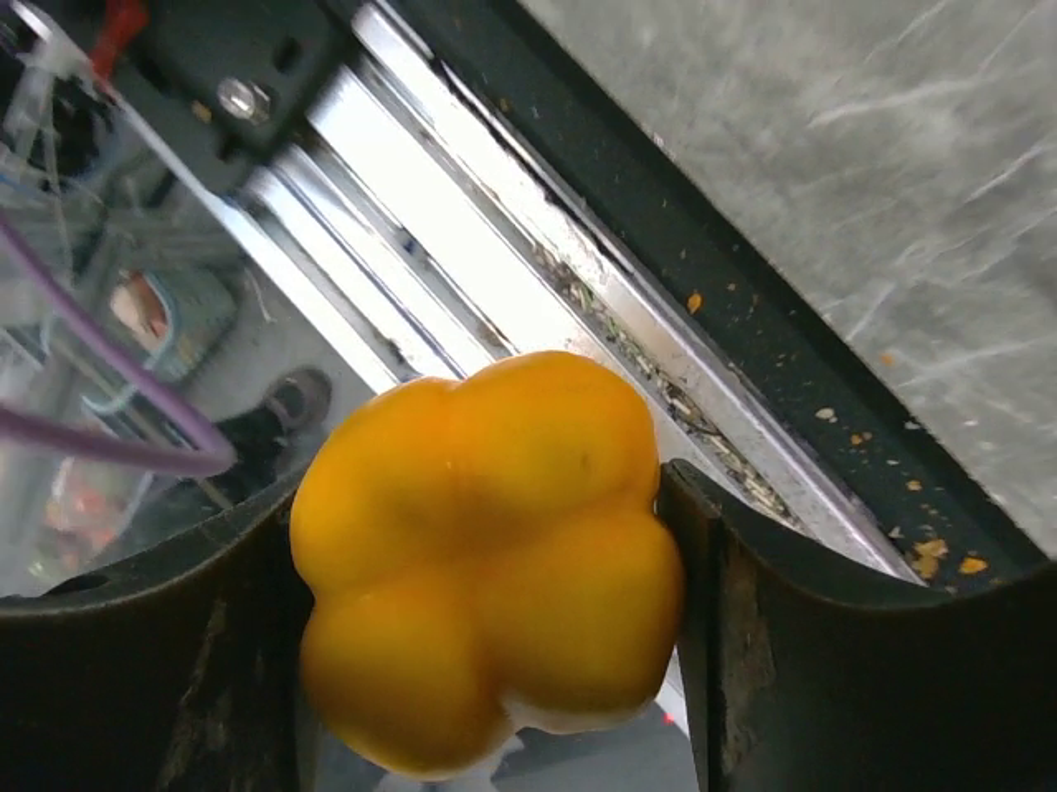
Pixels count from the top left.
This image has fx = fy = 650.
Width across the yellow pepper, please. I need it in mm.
56 mm

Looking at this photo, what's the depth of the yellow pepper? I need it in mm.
100 mm

